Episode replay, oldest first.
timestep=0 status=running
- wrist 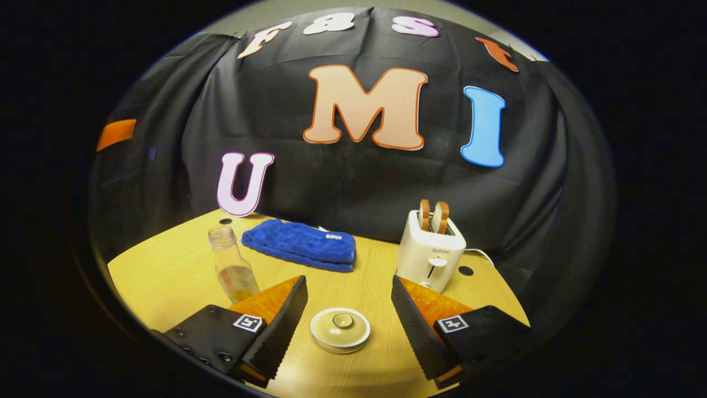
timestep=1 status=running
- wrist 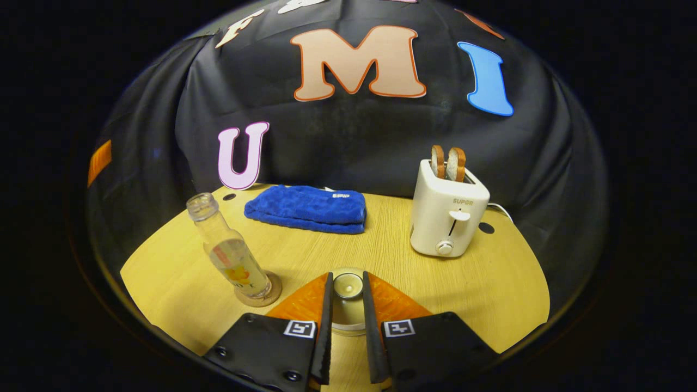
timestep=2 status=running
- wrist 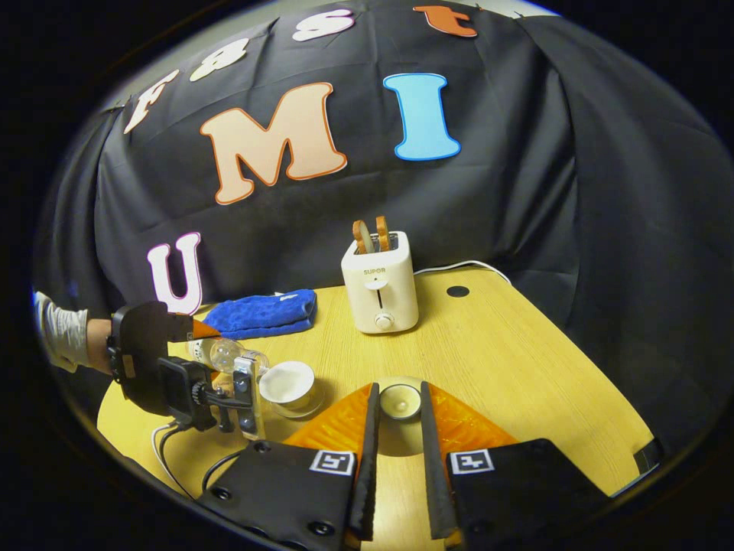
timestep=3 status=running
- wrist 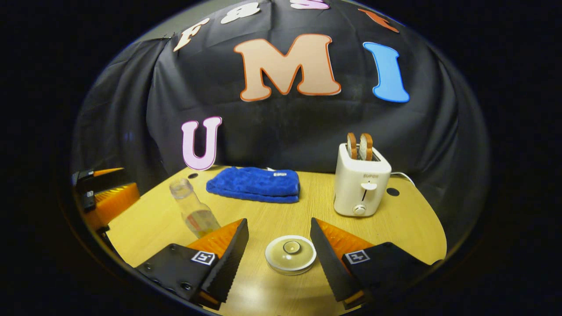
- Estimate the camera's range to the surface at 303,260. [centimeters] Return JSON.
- {"answer_cm": 17.8}
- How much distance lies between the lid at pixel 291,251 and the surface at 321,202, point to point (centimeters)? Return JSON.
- {"answer_cm": 23.8}
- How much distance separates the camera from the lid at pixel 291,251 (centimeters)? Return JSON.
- {"answer_cm": 19.4}
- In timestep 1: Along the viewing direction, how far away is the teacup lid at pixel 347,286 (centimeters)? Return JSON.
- {"answer_cm": 12.8}
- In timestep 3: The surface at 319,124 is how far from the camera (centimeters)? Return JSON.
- {"answer_cm": 50.5}
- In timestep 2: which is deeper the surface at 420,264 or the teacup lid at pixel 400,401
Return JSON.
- {"answer": "surface at 420,264"}
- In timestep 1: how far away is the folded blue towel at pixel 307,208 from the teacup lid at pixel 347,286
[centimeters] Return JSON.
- {"answer_cm": 33.0}
